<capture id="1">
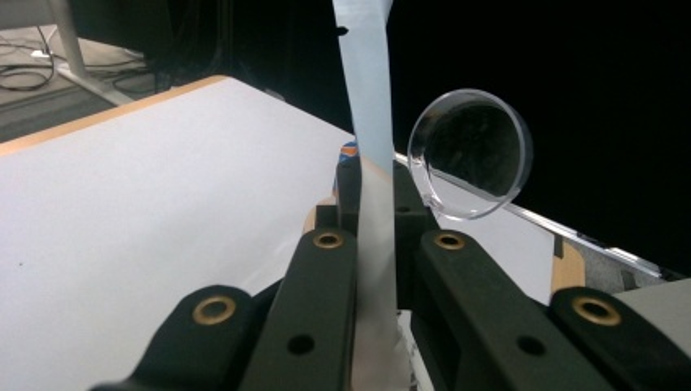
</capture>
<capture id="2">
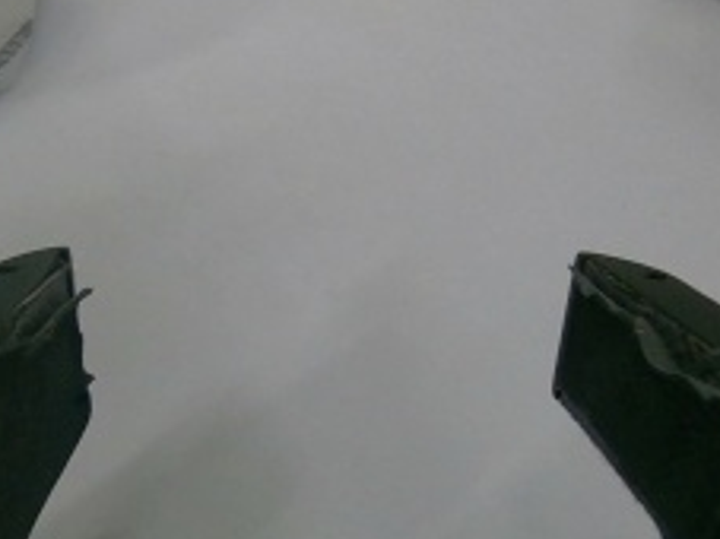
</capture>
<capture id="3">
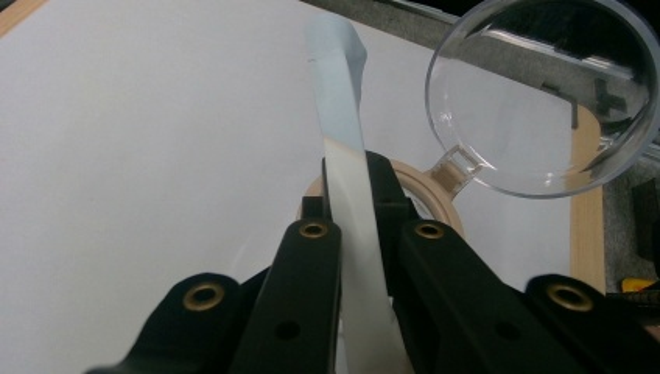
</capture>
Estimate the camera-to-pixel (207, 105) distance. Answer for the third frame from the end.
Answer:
Roughly 0.472 m
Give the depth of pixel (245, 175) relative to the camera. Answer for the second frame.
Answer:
Roughly 0.172 m
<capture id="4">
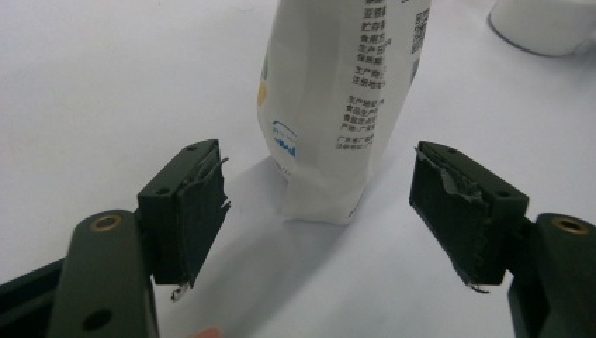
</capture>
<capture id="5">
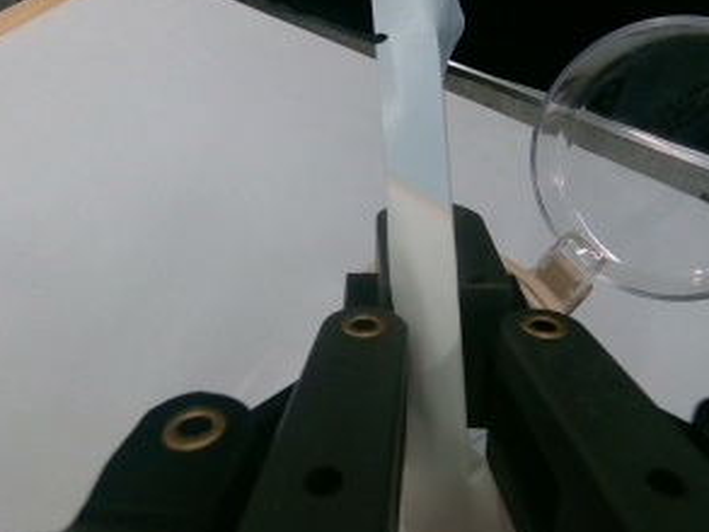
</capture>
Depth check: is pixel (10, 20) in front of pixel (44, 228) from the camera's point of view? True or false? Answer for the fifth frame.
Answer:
False
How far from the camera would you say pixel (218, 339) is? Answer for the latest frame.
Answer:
Roughly 0.253 m
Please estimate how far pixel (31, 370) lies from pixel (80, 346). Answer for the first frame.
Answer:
Roughly 0.024 m
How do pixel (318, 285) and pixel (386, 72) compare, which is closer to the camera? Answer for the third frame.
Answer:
Pixel (318, 285)
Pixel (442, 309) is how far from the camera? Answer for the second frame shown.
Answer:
Roughly 0.162 m
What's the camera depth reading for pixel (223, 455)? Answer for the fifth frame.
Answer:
Roughly 0.058 m
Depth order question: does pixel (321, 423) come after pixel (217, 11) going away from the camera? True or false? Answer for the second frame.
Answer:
False
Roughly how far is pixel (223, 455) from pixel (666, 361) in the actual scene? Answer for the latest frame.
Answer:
Roughly 0.297 m
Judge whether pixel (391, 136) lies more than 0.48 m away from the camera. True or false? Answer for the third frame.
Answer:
False
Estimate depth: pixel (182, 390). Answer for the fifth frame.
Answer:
Roughly 0.237 m
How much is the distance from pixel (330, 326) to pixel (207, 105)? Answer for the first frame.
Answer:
Roughly 0.476 m
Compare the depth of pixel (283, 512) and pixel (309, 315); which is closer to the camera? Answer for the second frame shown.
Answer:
Pixel (283, 512)
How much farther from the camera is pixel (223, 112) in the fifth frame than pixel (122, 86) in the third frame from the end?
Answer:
0.062 m
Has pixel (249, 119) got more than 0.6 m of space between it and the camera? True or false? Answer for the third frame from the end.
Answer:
False
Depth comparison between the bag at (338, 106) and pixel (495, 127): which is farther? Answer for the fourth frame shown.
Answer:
Pixel (495, 127)
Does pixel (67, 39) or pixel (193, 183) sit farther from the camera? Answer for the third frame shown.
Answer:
Pixel (67, 39)
